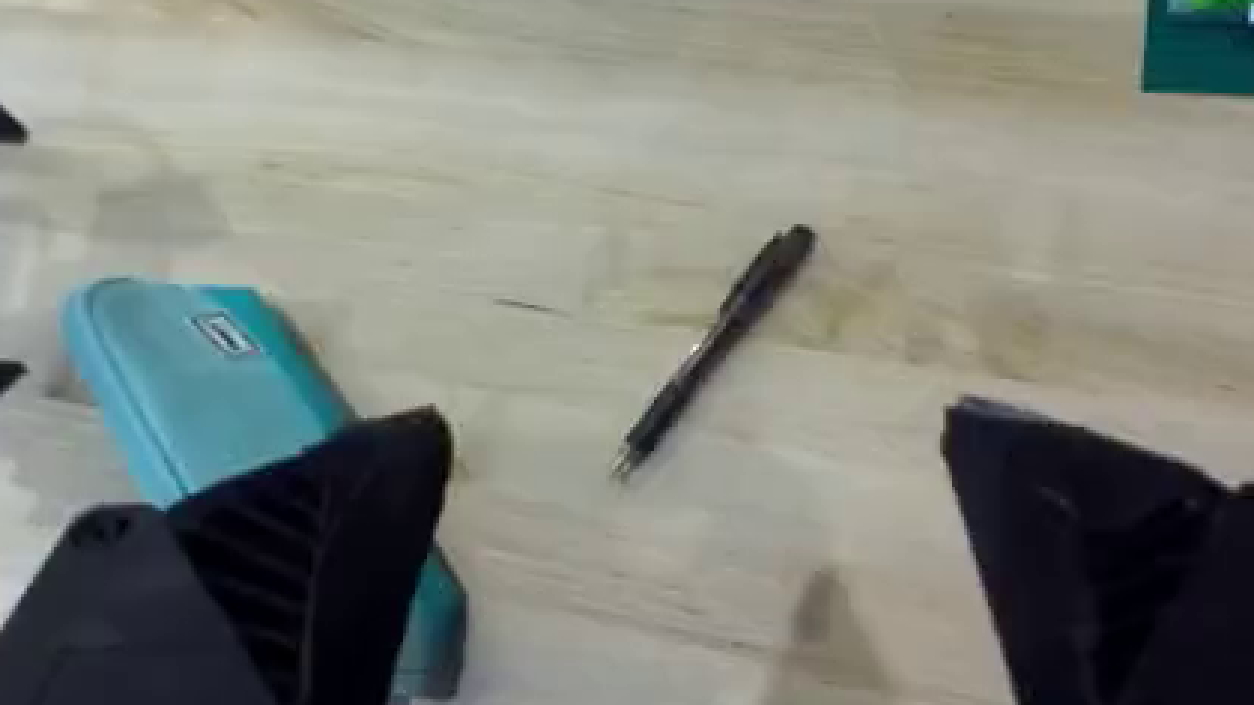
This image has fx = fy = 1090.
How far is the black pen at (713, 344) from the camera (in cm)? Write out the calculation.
True span ≈ 14.0 cm
Endpoints: (613, 472), (805, 228)
Span in the image = √((805 - 613)² + (472 - 228)²) = 310 px
Depth = focal length · true span / span in the image = 1090 · 14.0 / 310 = 49.2 cm
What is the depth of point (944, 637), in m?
0.44
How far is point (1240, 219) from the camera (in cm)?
46.4
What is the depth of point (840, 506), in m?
0.46
